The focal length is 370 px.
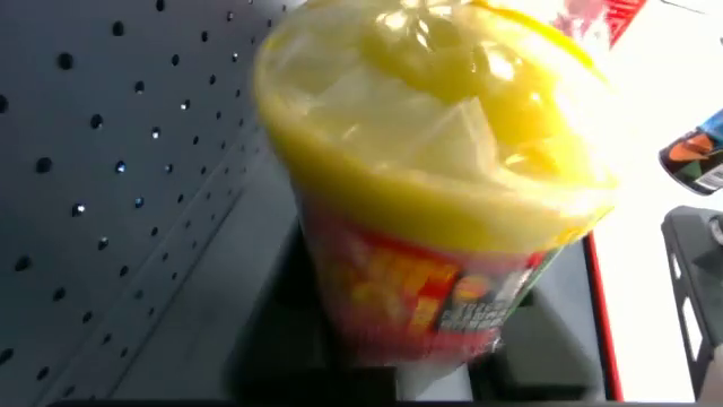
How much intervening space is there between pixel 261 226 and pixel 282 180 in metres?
0.052

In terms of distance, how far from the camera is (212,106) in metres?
0.236

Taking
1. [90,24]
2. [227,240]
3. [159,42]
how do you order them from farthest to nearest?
[227,240] > [159,42] > [90,24]

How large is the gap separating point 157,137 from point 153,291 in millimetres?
97

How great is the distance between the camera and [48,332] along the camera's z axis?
163 millimetres

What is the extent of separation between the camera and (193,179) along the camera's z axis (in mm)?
244

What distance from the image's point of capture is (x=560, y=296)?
275mm

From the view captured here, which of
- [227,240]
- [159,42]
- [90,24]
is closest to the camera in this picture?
[90,24]

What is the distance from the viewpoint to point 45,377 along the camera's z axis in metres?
0.169

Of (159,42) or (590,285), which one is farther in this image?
(590,285)

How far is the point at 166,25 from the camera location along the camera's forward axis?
18.1 centimetres

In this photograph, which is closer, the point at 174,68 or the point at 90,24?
the point at 90,24

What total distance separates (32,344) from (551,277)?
315 millimetres

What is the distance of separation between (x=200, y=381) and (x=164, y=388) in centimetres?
1.9

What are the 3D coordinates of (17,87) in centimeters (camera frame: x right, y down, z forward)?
(-11.3, -4.1, 12.1)

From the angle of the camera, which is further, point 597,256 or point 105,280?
point 597,256

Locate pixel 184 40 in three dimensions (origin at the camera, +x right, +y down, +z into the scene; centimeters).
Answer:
(-9.2, -9.0, 19.2)

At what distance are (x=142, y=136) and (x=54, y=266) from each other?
71 millimetres

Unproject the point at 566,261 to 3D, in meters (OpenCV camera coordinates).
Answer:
(0.166, 0.040, 0.295)

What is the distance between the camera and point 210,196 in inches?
10.55

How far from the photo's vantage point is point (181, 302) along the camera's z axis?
24.1 cm

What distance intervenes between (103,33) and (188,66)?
2.15 inches

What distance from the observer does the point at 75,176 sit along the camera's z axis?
6.06 inches
